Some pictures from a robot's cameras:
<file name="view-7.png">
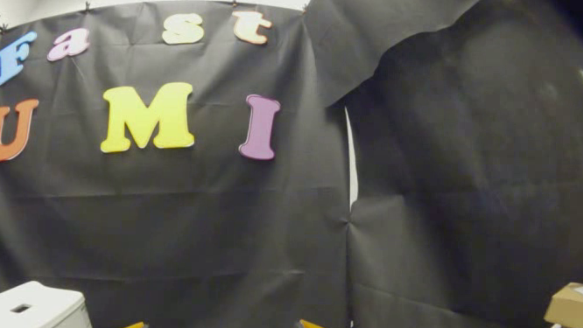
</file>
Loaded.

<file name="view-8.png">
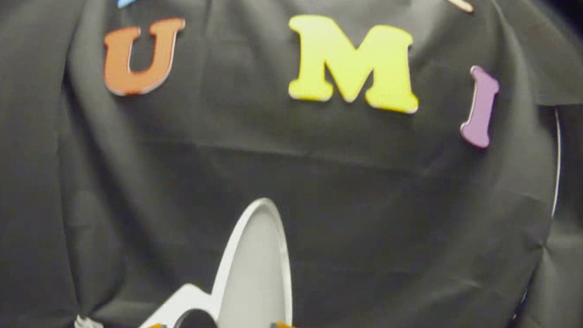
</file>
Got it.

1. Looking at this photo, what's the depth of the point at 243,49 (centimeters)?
77.4
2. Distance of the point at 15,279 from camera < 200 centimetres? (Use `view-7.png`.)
Yes.
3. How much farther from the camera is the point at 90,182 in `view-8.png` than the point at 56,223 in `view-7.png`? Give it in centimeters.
17.1
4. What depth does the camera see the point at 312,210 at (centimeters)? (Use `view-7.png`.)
107.1
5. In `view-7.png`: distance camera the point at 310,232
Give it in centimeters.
105.4
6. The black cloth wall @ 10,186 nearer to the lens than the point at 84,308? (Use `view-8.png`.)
Yes.
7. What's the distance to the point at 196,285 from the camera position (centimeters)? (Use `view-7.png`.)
90.3
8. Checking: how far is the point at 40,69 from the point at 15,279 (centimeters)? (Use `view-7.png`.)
106.6
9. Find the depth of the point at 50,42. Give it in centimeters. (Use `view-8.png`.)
67.7
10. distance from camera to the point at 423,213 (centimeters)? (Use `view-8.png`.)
77.1
